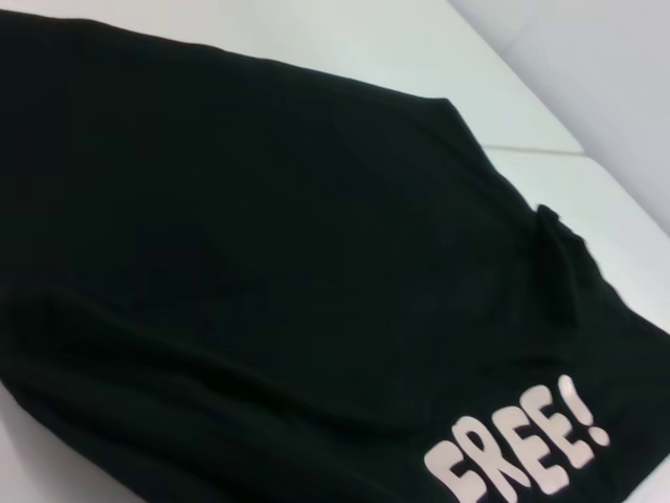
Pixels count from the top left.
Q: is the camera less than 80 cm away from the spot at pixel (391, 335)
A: yes
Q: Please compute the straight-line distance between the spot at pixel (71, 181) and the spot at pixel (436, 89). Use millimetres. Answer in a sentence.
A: The straight-line distance between the spot at pixel (71, 181) and the spot at pixel (436, 89) is 505 mm.
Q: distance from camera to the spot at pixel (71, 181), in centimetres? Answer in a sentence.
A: The spot at pixel (71, 181) appears at a camera distance of 31.4 cm.
